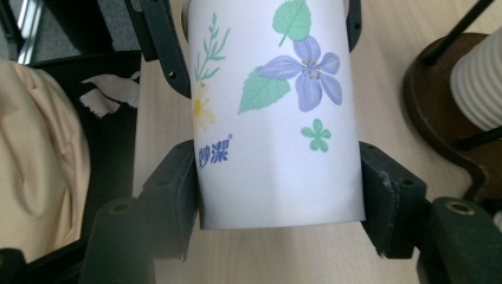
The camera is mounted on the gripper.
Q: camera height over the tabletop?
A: Approx. 0.169 meters
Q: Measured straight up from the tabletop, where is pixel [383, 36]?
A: Approx. 0.000 meters
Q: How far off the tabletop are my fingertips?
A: Approx. 0.060 meters
